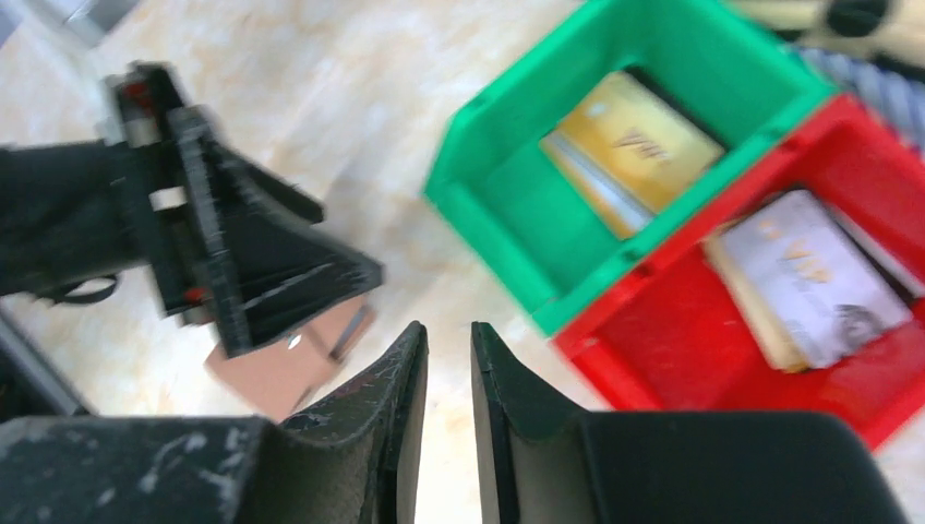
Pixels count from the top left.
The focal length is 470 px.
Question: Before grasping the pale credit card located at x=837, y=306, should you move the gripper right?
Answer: yep

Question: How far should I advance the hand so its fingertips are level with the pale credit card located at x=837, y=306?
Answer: Approximately 64 millimeters.

